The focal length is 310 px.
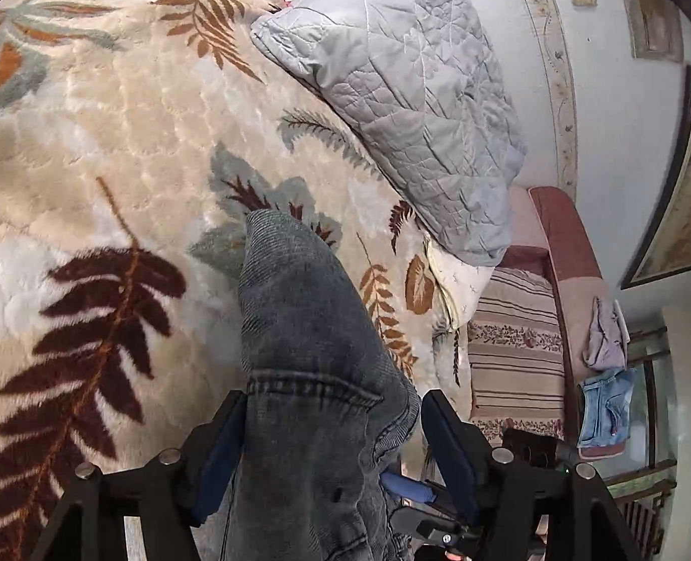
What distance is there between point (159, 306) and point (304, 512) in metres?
0.10

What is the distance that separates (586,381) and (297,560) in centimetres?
84.9

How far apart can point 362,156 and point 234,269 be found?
28.4 cm

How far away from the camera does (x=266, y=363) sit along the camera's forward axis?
4.17 inches

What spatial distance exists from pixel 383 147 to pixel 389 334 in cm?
25.9

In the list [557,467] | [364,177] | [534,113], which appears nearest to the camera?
[557,467]

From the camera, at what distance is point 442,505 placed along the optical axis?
208mm

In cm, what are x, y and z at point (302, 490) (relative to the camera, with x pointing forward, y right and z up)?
(9.5, -1.6, -7.8)

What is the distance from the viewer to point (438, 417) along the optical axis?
94 mm

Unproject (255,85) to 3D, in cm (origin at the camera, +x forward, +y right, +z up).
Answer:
(22.5, -7.6, 17.5)

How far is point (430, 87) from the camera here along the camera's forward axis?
0.34 metres

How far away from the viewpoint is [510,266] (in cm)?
90.0

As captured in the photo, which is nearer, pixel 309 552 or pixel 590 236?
pixel 309 552

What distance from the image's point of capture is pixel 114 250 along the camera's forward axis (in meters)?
0.10

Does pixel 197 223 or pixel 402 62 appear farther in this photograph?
pixel 402 62

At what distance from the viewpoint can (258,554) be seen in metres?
0.08

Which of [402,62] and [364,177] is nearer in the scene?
[402,62]

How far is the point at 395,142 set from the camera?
389mm

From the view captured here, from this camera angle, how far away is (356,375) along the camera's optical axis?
127mm

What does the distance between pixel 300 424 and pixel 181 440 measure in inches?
2.18

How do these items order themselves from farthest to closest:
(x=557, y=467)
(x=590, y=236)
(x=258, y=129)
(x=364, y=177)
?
(x=590, y=236) > (x=364, y=177) > (x=258, y=129) > (x=557, y=467)

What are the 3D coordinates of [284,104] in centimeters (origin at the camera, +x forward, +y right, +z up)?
(26.2, -5.7, 17.3)

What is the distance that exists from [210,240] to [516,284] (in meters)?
0.91
